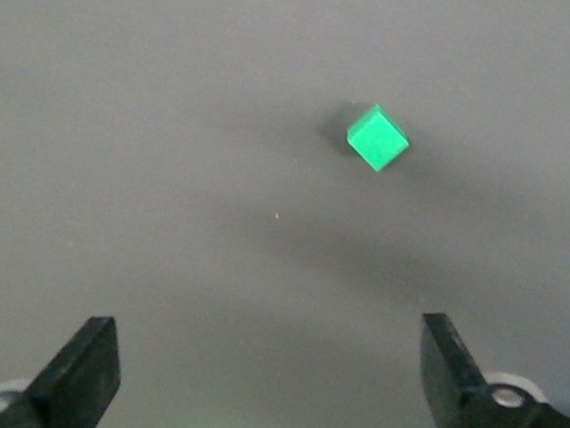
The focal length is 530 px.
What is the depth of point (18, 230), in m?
0.517
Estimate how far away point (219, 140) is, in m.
0.470
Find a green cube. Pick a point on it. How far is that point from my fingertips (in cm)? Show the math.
Where the fingertips would meet: pixel (271, 350), depth ≈ 16.4 cm
Green cube: pixel (376, 137), depth ≈ 42.6 cm
Forward = object depth - fingertip depth = 42.6 - 16.4 = 26.2 cm
Right of the fingertips ≈ 6.9 cm
Down from the fingertips ≈ -7.3 cm
Straight-line distance = sqrt(forward^2 + right^2 + down^2) = sqrt(26.2^2 + 6.9^2 + (-7.3)^2) = 28.1 cm
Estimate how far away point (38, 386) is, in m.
0.117
